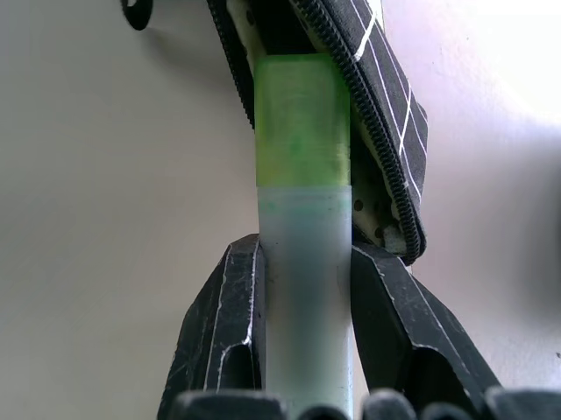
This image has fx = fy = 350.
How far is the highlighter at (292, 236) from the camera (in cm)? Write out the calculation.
Actual size ≈ 2.3 cm
Endpoints: (260, 237), (351, 235)
Apparent size = √((351 − 260)² + (237 − 235)²) = 91 px
Distance = focal length × actual size / apparent size = 350 × 2.3 / 91 = 8.8 cm
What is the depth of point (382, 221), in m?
0.101
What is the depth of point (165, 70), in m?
0.150
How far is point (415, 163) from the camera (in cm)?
10.4
